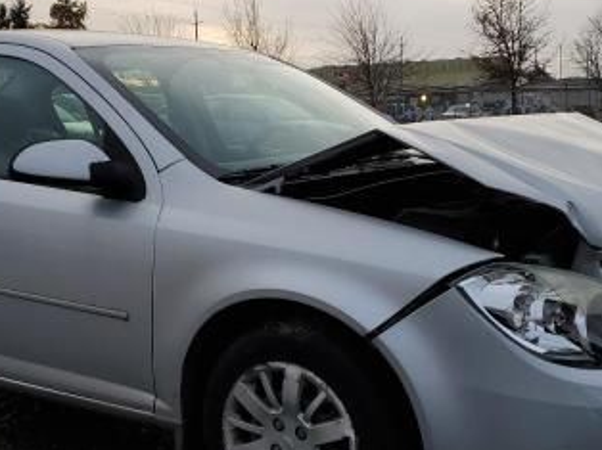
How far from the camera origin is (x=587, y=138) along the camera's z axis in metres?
3.85

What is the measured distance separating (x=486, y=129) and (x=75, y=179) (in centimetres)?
147

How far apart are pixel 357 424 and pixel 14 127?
1888 mm

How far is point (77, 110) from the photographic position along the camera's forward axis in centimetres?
379

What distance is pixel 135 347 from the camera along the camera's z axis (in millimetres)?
3452

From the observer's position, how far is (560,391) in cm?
274

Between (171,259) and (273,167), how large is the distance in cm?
58

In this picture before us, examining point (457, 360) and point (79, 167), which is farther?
point (79, 167)

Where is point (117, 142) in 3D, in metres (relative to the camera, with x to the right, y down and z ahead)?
(-0.64, -0.29, 3.60)

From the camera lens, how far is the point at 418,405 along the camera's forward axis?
2.89 metres

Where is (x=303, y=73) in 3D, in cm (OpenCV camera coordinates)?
(1, -70, 484)

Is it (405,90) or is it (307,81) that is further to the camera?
(405,90)

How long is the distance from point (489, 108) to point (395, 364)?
54.5m

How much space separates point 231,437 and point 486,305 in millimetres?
972

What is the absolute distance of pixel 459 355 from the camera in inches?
111

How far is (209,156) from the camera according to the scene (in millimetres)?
3602

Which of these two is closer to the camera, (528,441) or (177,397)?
(528,441)

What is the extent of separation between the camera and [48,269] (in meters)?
3.61

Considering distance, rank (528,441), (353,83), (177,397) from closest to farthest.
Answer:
(528,441), (177,397), (353,83)

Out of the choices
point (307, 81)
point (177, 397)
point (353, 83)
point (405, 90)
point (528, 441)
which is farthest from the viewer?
point (405, 90)

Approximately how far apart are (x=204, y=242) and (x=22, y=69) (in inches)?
49.5

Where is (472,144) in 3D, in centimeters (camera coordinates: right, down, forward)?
(57, -27, 347)

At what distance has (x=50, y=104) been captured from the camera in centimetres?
389
